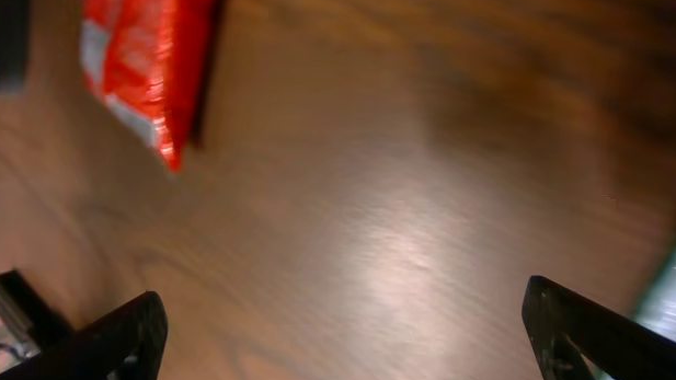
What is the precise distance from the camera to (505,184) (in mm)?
146

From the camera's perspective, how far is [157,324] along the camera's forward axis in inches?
3.64

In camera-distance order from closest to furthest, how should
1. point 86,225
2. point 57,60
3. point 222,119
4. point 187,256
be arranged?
point 222,119 → point 187,256 → point 57,60 → point 86,225

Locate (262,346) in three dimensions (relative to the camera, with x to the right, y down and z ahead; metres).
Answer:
(-0.051, 0.106, 0.240)

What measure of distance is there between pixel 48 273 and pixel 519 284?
47.7 centimetres

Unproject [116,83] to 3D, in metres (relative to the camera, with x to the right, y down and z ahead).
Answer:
(-0.132, -0.063, 0.209)

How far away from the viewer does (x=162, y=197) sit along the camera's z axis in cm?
26.4

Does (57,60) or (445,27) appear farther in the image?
(57,60)

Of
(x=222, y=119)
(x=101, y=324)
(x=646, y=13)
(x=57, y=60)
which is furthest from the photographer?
(x=57, y=60)

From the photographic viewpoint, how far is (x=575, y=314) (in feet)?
0.248

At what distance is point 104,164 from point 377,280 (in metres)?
0.253

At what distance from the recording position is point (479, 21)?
0.139m

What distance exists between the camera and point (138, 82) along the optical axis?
0.654 feet

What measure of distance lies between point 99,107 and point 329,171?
0.724ft

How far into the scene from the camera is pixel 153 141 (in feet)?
0.704

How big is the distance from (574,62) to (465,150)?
0.161ft

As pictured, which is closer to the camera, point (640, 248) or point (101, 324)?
point (101, 324)

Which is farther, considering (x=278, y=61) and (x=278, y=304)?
(x=278, y=304)

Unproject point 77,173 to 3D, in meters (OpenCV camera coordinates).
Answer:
(-0.239, -0.015, 0.321)

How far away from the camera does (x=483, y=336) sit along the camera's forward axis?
16.3cm

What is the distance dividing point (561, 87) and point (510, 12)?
0.034 metres

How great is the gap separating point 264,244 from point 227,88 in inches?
3.85

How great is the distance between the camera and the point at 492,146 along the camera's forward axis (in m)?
0.146
